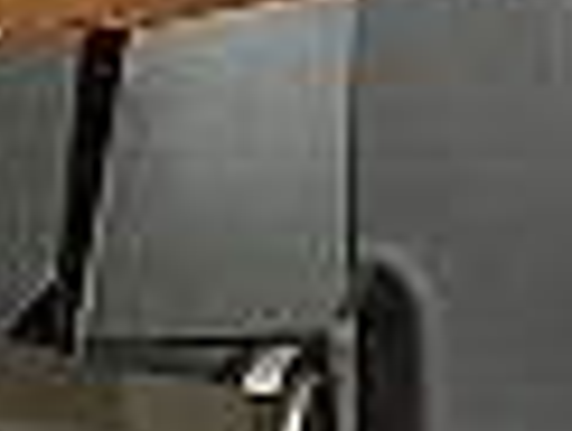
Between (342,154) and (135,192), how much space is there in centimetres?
14.0

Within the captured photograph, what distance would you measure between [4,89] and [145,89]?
96 millimetres

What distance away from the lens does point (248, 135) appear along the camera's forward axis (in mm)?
534

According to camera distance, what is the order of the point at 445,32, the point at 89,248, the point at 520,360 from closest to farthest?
the point at 520,360 → the point at 445,32 → the point at 89,248

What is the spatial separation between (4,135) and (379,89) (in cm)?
25.7

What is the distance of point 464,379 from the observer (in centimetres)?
40.4

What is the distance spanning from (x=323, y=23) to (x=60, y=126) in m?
0.182

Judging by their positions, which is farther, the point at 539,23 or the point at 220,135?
the point at 220,135

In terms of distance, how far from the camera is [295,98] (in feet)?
1.747

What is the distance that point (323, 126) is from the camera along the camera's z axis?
1.690 feet

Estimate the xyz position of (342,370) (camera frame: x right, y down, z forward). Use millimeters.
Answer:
(25, 70, 383)

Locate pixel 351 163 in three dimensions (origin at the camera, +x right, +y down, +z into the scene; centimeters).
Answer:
(3.6, -2.8, 46.5)

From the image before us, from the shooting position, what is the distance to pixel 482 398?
40.0 centimetres

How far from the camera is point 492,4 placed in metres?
0.461

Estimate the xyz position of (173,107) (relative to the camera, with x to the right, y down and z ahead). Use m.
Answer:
(-0.075, -0.072, 0.566)

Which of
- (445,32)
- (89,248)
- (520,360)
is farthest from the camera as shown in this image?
(89,248)

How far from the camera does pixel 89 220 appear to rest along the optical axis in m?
0.539

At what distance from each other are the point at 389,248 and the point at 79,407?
8.41 inches

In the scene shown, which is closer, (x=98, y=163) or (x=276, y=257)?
(x=276, y=257)

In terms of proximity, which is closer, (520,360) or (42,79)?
(520,360)

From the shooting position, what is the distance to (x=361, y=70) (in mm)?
477

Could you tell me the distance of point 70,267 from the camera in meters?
0.521

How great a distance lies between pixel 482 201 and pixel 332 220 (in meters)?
0.091
